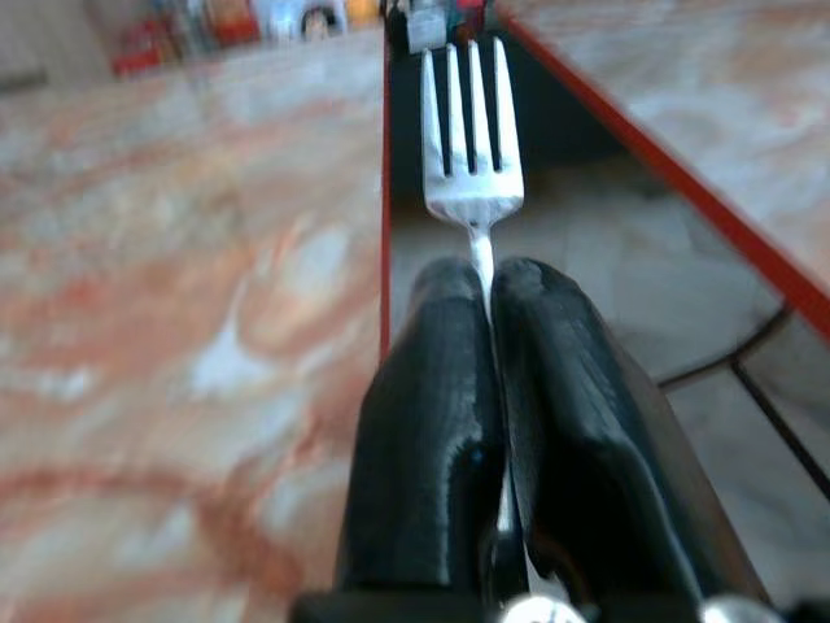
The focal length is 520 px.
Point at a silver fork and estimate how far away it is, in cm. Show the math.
Location: (468, 200)
Edge pixels: (425, 188), (521, 176)
Span in pixels = √((521 - 425)² + (188 - 176)²) = 97 px
Actual span ≈ 2.2 cm
Distance = focal length × actual span / span in pixels = 520 × 2.2 / 97 = 11.8 cm
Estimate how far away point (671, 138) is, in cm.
31.8
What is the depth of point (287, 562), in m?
0.15
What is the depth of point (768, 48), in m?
0.42
